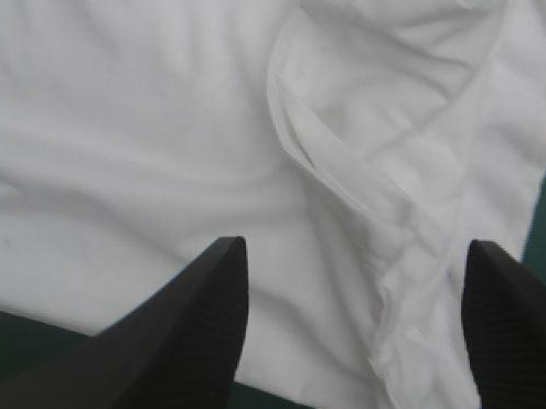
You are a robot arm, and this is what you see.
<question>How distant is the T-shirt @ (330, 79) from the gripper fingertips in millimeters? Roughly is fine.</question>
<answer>132 millimetres.</answer>
